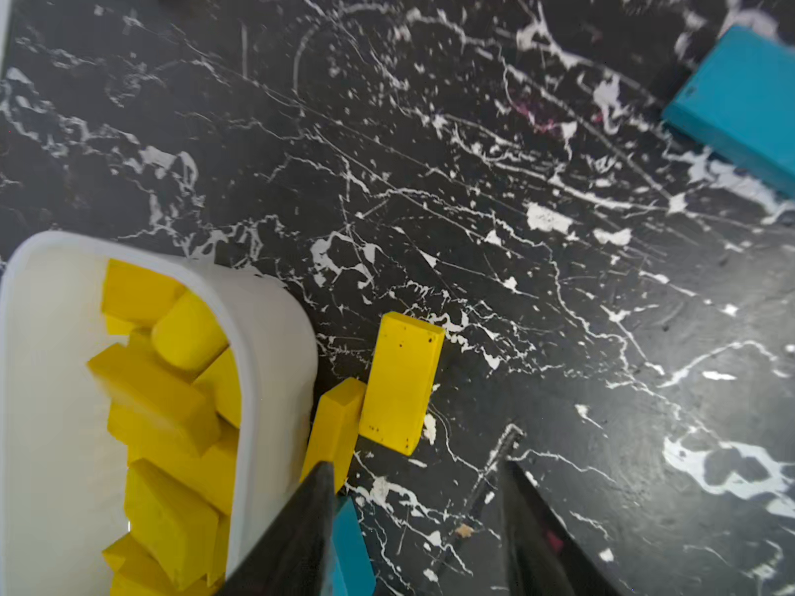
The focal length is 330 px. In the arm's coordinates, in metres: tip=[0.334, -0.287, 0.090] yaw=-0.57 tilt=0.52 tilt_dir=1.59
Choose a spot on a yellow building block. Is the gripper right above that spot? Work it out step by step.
Yellow building block: at (410, 340)
Where the gripper would land: (463, 392)
Offset right in the picture ≈ -0.023 m
Offset up in the picture ≈ 0.026 m
Picture right, in the arm's axes = (cos(yaw), sin(yaw)) = (cos(-0.57), sin(-0.57)) = (0.842, -0.540)
Picture up, in the arm's axes = (-sin(yaw), cos(yaw)) = (0.540, 0.842)
Move = offset right · picture right + offset up · picture up = -0.023 · (0.842, -0.540) + 0.026 · (0.540, 0.842) = (-0.005, 0.034) m
New position = tip + move = (0.334, -0.287) + (-0.005, 0.034) = (0.329, -0.253) m
Length of the move = √((-0.005)² + 0.034²) = 0.034 m
Lined up (within 0.02 m)? 0.034 ≥ 0.02, so no
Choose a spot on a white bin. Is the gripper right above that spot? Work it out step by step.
White bin: at (58, 462)
Where the gripper would land: (463, 392)
Offset right in the picture ≈ -0.228 m
Offset up in the picture ≈ -0.048 m
Picture right, in the arm's axes = (cos(yaw), sin(yaw)) = (cos(-0.57), sin(-0.57)) = (0.842, -0.540)
Picture up, in the arm's axes = (-sin(yaw), cos(yaw)) = (0.540, 0.842)
Move = offset right · picture right + offset up · picture up = -0.228 · (0.842, -0.540) + (-0.048) · (0.540, 0.842) = (-0.218, 0.083) m
New position = tip + move = (0.334, -0.287) + (-0.218, 0.083) = (0.116, -0.204) m
Length of the move = √((-0.218)² + 0.083²) = 0.233 m
Lined up (within 0.02 m)? 0.233 ≥ 0.02, so no
